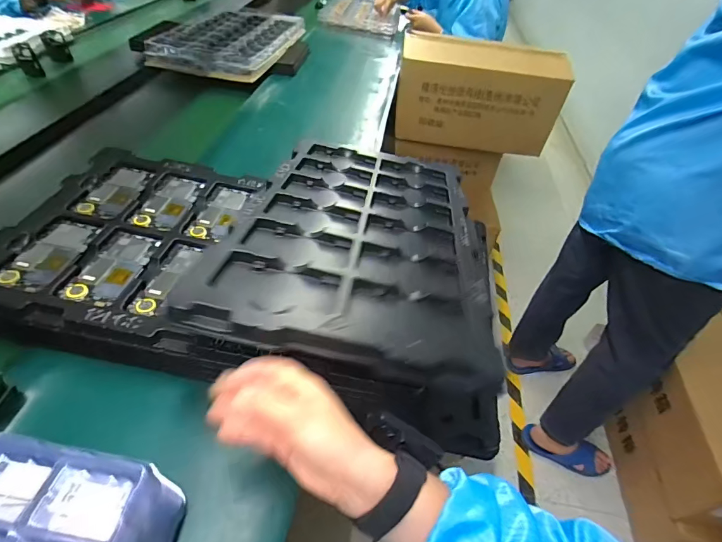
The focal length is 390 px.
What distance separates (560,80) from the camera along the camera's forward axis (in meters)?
1.15

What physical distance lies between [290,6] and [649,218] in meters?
1.76

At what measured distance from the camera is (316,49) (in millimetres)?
1279

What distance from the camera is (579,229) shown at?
40.41 inches

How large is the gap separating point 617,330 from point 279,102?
3.474 feet

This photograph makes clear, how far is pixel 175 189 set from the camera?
0.62 meters

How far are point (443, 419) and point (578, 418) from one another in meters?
0.72

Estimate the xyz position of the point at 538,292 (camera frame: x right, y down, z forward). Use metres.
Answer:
(0.570, 0.070, 1.238)

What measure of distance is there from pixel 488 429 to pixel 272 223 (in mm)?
465

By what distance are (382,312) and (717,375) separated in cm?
108.1

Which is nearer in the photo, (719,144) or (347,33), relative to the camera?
(719,144)

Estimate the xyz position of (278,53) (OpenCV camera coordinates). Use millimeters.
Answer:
(-243, -644, 1142)

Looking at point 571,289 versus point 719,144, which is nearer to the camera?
point 719,144

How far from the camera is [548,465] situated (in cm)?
118.6

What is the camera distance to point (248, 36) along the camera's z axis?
3.894 feet

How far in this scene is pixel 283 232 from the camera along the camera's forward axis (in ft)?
1.69

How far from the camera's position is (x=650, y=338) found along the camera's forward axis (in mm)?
916

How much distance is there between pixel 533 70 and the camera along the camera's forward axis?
1.17 m

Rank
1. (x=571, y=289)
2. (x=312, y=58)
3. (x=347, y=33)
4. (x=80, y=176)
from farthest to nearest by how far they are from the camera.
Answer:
(x=347, y=33)
(x=312, y=58)
(x=571, y=289)
(x=80, y=176)

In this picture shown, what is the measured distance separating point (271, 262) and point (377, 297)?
5.04 inches

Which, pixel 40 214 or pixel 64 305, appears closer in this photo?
pixel 64 305

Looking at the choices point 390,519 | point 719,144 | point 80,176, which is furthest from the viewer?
point 719,144

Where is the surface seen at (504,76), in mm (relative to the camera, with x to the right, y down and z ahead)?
(454, -615, 1218)
